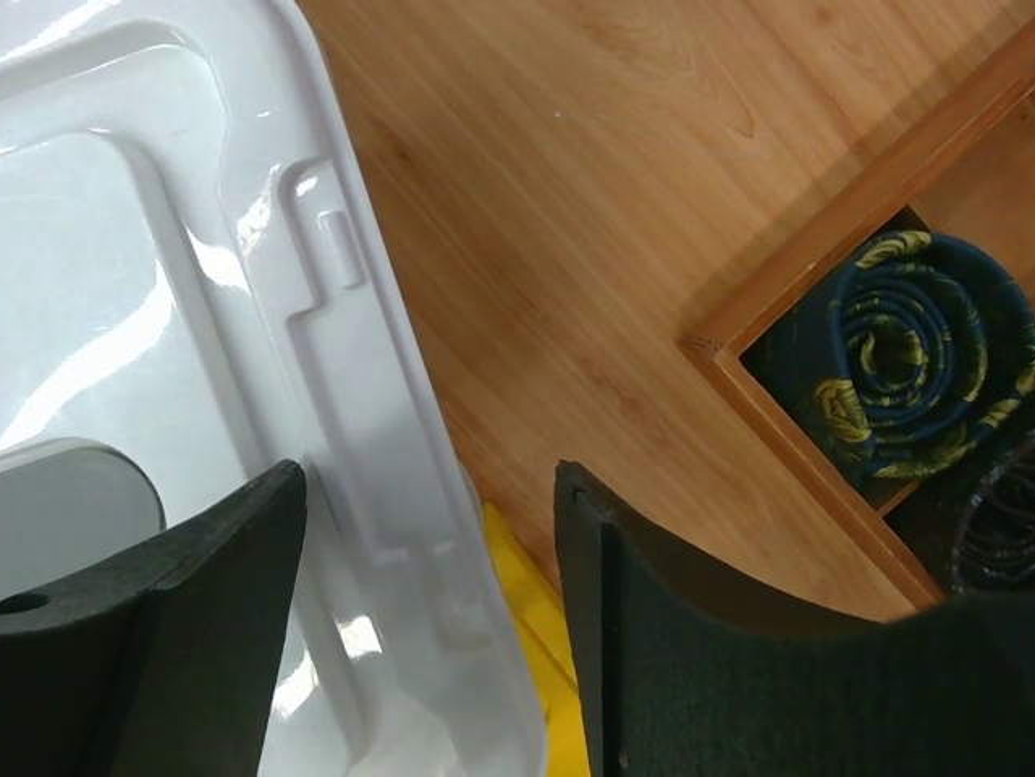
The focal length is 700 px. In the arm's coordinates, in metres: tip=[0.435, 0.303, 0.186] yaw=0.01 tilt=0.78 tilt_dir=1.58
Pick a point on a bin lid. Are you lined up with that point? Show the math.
Bin lid: pixel (83, 271)
Where the gripper would land, going straight down: (428, 475)
Error right in the picture ≈ -0.070 m
Error up in the picture ≈ 0.043 m
Picture right, in the arm's axes = (cos(yaw), sin(yaw)) = (cos(0.01), sin(0.01)) = (1.000, 0.010)
Picture up, in the arm's axes = (-sin(yaw), cos(yaw)) = (-0.010, 1.000)
Move = error right × picture right + error up × picture up = -0.070 × (1.000, 0.010) + 0.043 × (-0.010, 1.000) = (-0.070, 0.042) m
New position = tip + move = (0.435, 0.303) + (-0.070, 0.042) = (0.365, 0.345) m
Distance to move = √((-0.070)² + 0.042²) = 0.082 m
Lined up (within 0.02 m)? 0.082 ≥ 0.02, so no
